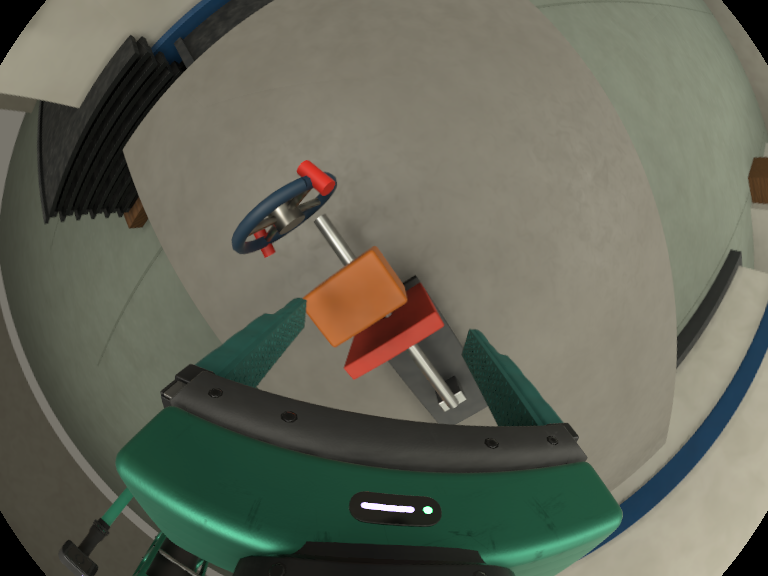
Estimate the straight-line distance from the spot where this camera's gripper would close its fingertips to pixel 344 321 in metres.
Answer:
0.062

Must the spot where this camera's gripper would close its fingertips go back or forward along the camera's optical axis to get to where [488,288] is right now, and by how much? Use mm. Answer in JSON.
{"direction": "forward", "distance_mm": 230}

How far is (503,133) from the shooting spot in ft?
1.227

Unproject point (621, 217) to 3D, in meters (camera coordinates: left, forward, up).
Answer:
(-0.501, 0.393, 0.149)

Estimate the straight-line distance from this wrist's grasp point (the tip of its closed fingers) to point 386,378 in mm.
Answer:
305

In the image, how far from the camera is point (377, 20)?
324 millimetres

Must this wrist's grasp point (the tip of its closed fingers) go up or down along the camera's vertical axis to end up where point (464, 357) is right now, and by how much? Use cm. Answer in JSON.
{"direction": "down", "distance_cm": 2.3}

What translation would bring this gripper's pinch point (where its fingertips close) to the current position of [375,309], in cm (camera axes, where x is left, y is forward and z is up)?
(1.0, 4.4, 1.2)

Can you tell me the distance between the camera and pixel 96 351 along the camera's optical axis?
153.8 cm

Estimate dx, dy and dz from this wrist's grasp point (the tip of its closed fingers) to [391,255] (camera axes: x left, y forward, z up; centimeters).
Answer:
(-1.0, 22.2, 8.4)

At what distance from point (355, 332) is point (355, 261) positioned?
69 mm

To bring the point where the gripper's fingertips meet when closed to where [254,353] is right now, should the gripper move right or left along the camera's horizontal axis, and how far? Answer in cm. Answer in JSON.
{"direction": "left", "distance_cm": 6.4}

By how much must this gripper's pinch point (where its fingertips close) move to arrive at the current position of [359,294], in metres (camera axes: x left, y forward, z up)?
(0.025, 0.041, 0.026)

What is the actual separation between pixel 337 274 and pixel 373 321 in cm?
5.6

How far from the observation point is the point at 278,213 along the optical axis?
208 mm

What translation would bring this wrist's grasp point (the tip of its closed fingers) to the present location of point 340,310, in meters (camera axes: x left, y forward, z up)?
(0.043, 0.045, 0.011)

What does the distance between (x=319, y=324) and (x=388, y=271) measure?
8.5cm

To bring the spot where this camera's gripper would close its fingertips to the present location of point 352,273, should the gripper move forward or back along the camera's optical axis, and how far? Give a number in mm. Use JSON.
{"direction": "forward", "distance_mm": 37}

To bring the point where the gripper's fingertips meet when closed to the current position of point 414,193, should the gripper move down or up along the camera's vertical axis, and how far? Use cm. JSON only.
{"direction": "up", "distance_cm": 18.2}

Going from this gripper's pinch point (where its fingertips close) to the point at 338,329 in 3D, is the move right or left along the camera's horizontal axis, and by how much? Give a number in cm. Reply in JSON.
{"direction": "left", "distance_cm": 4.6}
